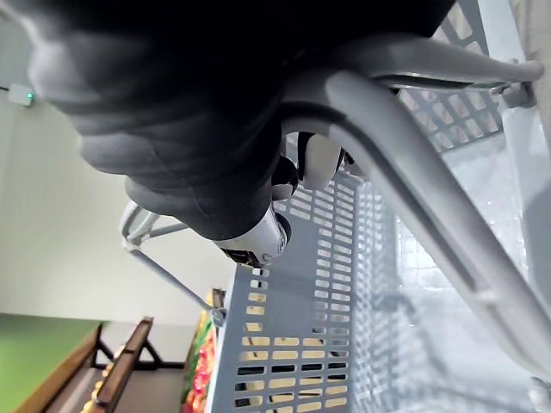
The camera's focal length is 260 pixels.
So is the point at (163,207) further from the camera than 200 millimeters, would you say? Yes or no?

no

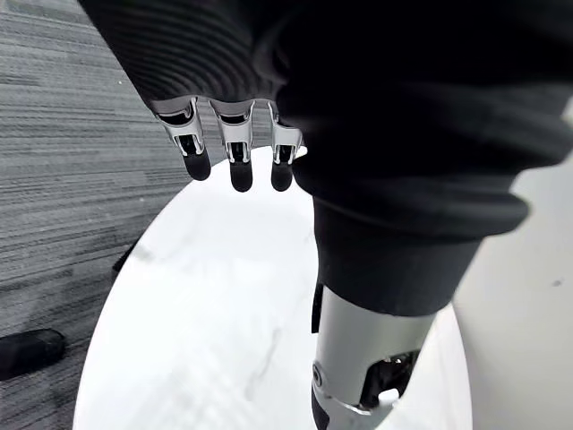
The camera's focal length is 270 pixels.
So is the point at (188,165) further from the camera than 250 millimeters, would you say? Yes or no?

no

